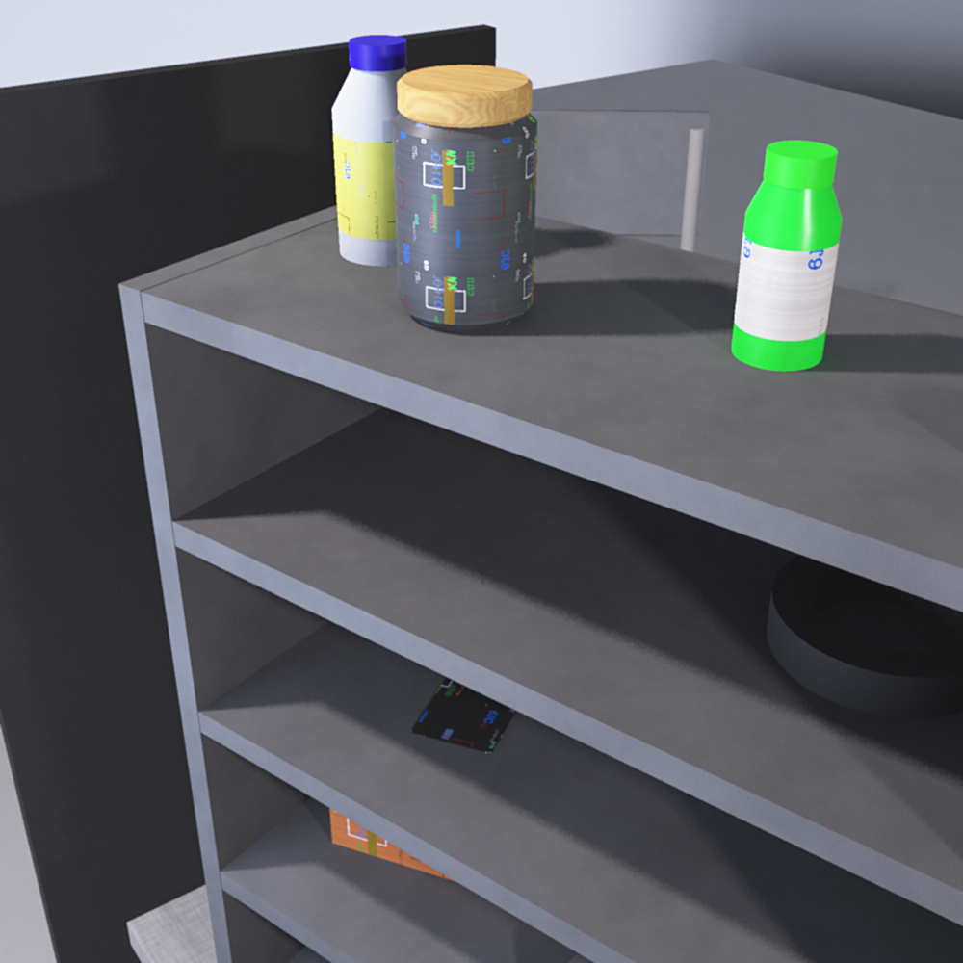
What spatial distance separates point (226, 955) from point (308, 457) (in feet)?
1.26

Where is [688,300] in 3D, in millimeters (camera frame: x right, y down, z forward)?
(107, -93, 667)

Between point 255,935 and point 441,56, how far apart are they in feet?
2.57

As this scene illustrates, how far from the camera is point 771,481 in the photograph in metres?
0.50

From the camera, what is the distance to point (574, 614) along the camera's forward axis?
2.189 feet

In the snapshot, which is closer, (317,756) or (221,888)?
(317,756)

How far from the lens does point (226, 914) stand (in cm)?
90.9

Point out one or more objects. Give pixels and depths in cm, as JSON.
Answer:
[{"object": "jar", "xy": [465, 195], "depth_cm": 59.2}]

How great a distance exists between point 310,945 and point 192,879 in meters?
0.65

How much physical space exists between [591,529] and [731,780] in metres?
0.21

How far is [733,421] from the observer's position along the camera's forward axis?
54.8 cm

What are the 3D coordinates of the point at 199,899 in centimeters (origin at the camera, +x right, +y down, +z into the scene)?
(-23.3, 34.7, 106.8)

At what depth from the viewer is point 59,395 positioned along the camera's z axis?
43.95 inches

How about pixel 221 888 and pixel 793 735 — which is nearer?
pixel 793 735

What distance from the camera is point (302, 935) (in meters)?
0.85

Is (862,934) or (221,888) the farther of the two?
(221,888)

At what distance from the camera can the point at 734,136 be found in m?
5.47

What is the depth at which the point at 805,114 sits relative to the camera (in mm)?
5801
